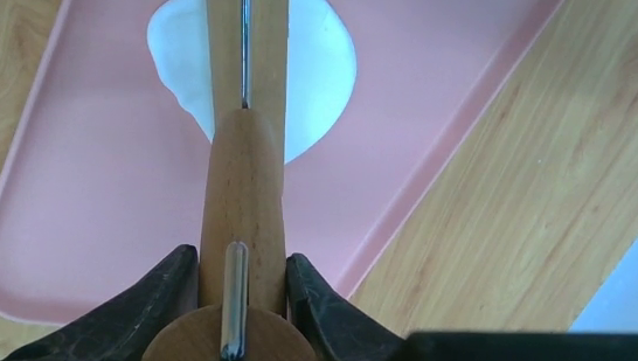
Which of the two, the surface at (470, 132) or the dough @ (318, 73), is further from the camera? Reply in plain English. In this photo, of the surface at (470, 132) and the dough @ (318, 73), the more distant one is the surface at (470, 132).
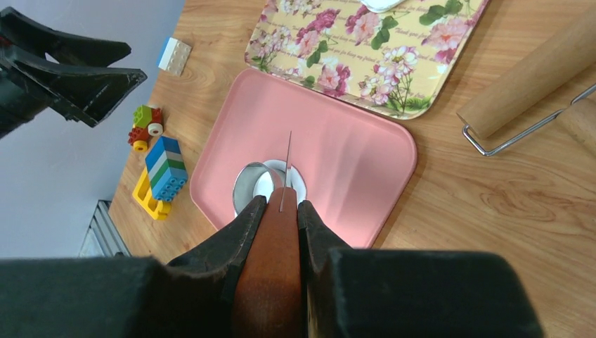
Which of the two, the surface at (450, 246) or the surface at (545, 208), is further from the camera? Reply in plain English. In this photo, of the surface at (450, 246) and the surface at (545, 208), the more distant one is the surface at (450, 246).
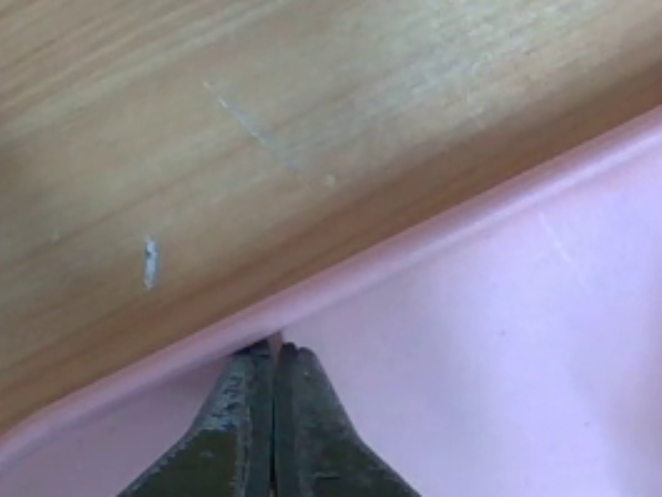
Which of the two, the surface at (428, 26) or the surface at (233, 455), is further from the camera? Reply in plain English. In this photo, of the surface at (428, 26) and the surface at (233, 455), the more distant one is the surface at (428, 26).
